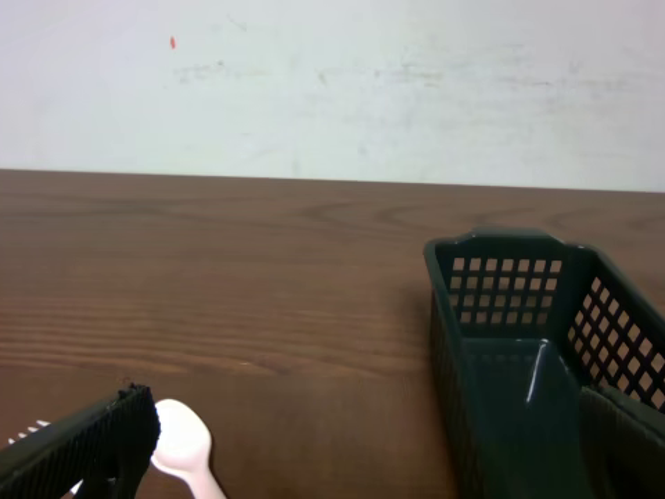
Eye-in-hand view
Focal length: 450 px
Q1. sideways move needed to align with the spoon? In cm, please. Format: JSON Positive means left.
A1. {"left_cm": 10.2}

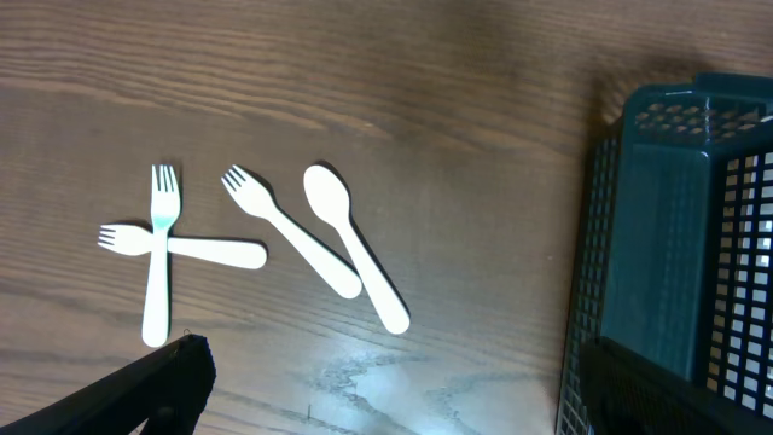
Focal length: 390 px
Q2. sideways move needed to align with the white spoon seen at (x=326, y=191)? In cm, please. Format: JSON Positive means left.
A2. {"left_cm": 5.5}

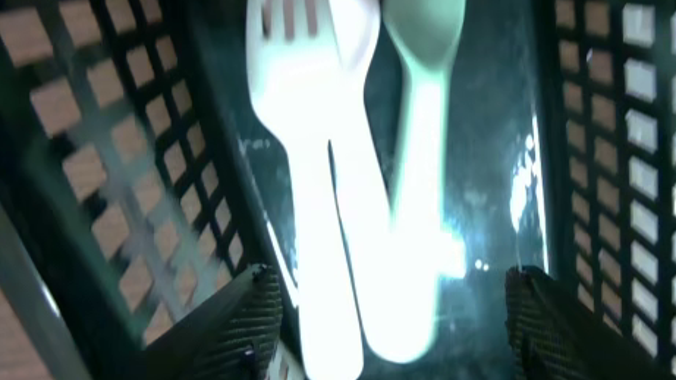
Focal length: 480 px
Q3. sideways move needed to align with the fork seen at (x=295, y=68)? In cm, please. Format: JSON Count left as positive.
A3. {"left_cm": 2.2}

